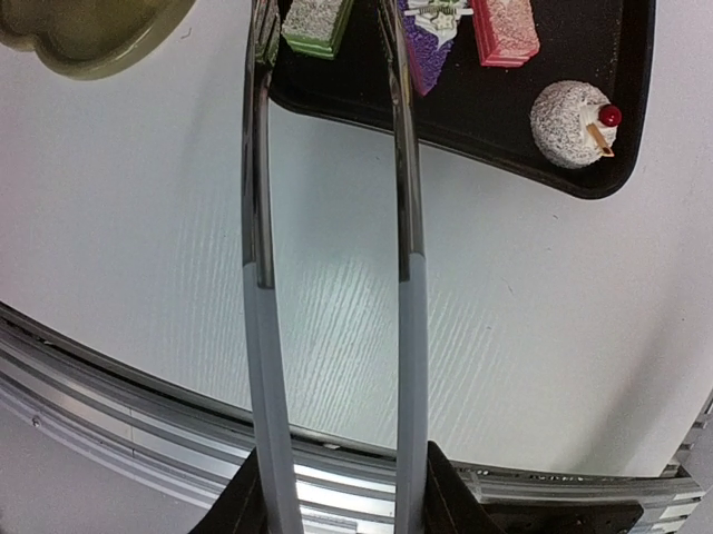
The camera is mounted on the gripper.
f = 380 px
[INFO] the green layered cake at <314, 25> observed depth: 17 cm
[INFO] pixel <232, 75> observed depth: 21 cm
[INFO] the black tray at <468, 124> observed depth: 21 cm
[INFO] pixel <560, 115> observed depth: 18 cm
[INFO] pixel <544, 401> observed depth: 25 cm
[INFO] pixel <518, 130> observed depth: 21 cm
